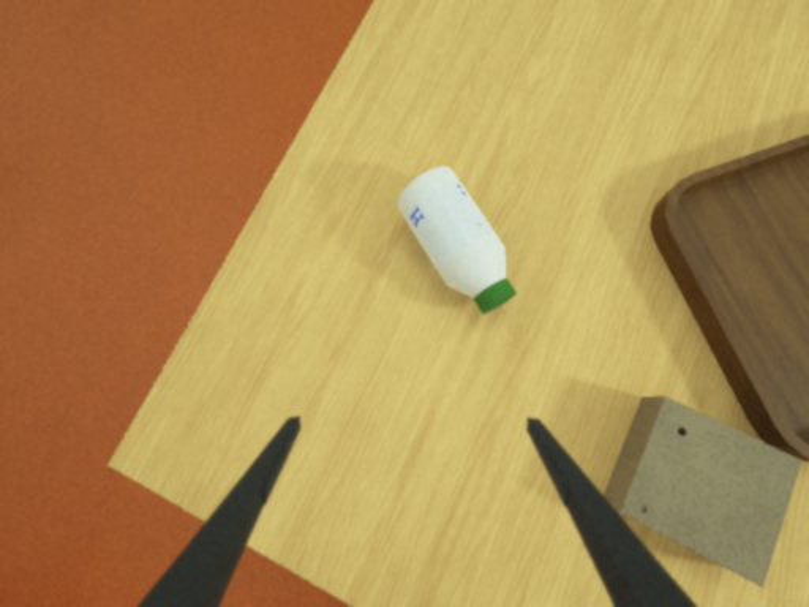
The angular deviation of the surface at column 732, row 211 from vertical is 90 deg.
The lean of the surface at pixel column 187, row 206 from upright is 90 deg.
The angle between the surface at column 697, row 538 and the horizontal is 0 deg.
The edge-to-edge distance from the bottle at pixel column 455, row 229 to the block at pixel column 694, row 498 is 0.12 meters.
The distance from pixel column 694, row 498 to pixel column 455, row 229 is 0.24 meters.
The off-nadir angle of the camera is 14 deg.
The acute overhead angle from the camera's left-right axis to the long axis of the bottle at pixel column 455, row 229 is 60 deg.
